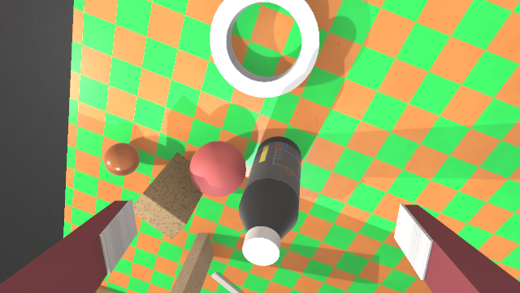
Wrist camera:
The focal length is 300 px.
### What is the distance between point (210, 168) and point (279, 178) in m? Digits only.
0.09

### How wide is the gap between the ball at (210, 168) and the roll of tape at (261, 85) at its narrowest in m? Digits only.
0.06

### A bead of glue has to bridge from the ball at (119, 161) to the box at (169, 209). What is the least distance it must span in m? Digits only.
0.03

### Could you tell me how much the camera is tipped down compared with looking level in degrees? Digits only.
62

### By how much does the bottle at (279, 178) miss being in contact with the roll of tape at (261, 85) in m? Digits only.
0.06

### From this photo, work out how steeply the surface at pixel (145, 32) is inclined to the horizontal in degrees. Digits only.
0

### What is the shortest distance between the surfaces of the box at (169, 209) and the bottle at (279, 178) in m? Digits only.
0.07

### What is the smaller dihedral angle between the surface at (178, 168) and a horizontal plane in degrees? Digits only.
90

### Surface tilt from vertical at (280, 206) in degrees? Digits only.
26

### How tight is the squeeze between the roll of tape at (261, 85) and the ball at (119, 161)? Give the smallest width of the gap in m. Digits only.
0.16

